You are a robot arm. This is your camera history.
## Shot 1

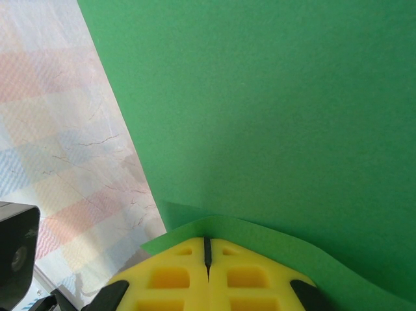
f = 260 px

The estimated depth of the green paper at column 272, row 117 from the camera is 2.4 inches.
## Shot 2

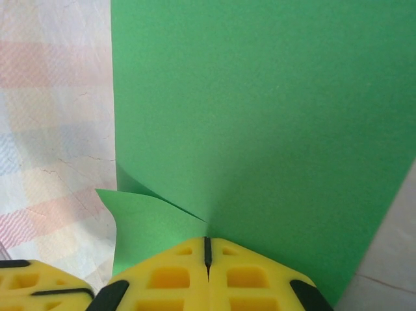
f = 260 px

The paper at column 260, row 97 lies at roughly 2.7 inches from the camera.
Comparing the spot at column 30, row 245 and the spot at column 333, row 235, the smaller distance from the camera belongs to the spot at column 333, row 235.
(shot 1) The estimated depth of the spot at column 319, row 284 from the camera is 2.5 inches.
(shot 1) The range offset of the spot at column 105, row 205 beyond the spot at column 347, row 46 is 3.9 inches.
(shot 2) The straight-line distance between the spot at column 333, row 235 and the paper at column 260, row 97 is 1.6 inches.
